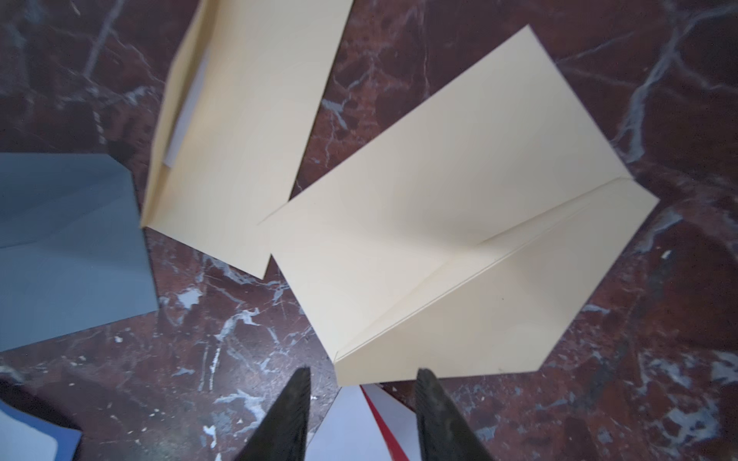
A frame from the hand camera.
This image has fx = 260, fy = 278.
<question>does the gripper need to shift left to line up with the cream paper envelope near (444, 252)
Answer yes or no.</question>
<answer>No.</answer>
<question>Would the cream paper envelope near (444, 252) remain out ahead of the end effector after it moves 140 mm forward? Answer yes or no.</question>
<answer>No.</answer>
